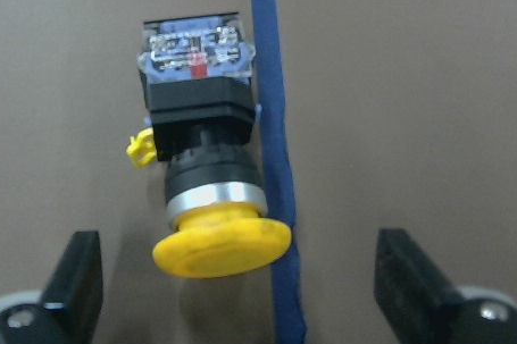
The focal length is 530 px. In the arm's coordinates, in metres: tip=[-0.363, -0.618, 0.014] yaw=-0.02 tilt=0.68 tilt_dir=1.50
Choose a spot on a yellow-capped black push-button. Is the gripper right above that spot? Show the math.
Yellow-capped black push-button: at (209, 160)
Spot straight below the gripper: (238, 251)
Error right in the picture ≈ -0.009 m
Error up in the picture ≈ 0.022 m
Picture right, in the arm's axes = (cos(yaw), sin(yaw)) = (cos(-0.02), sin(-0.02)) = (1.000, -0.020)
Picture up, in the arm's axes = (-sin(yaw), cos(yaw)) = (0.020, 1.000)
Move = error right × picture right + error up × picture up = -0.009 × (1.000, -0.020) + 0.022 × (0.020, 1.000) = (-0.009, 0.022) m
New position = tip + move = (-0.363, -0.618) + (-0.009, 0.022) = (-0.372, -0.596) m
Distance to move = √((-0.009)² + 0.022²) = 0.024 m
Lined up (within 0.02 m)? 0.024 ≥ 0.02, so no
